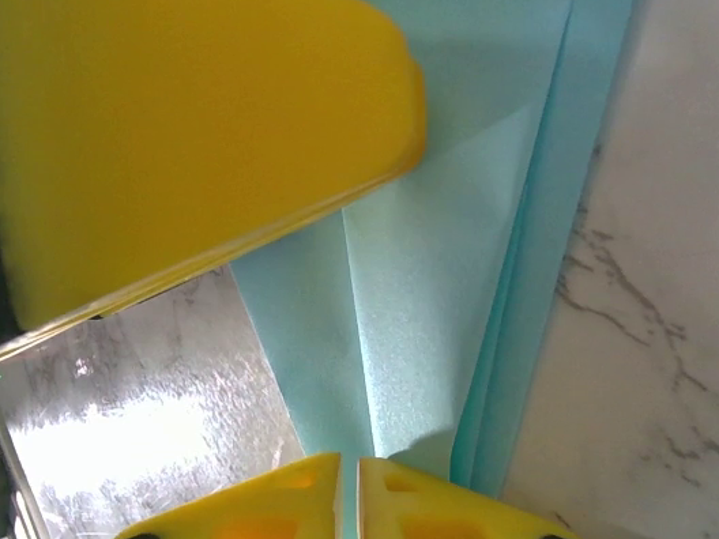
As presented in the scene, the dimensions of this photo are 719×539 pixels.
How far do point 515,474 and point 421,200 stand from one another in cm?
4.4

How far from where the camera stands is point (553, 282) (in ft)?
0.239

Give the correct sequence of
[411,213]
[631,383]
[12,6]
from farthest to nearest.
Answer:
[411,213], [631,383], [12,6]

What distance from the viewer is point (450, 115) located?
81mm

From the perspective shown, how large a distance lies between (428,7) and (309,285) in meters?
0.055

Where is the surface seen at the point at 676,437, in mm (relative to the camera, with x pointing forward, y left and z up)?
(64, -38, -20)

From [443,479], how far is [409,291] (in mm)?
30

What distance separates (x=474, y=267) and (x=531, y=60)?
0.097 ft

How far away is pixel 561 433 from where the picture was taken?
0.243 ft

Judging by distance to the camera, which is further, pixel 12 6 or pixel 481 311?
pixel 481 311

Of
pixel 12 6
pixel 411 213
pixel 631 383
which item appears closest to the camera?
pixel 12 6

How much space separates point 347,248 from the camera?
99mm

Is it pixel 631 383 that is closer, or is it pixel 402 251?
pixel 631 383

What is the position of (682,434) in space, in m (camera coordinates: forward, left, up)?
(0.064, -0.038, -0.020)

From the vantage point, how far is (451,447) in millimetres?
88

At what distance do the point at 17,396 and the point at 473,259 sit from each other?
0.959ft

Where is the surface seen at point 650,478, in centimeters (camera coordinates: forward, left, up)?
(6.6, -3.6, -2.6)

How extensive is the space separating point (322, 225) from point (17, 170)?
0.070 metres

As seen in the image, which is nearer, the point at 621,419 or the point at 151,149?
the point at 151,149

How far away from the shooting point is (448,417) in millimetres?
87

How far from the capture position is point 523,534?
0.064m

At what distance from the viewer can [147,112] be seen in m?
0.039

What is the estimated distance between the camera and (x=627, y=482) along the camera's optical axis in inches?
2.69
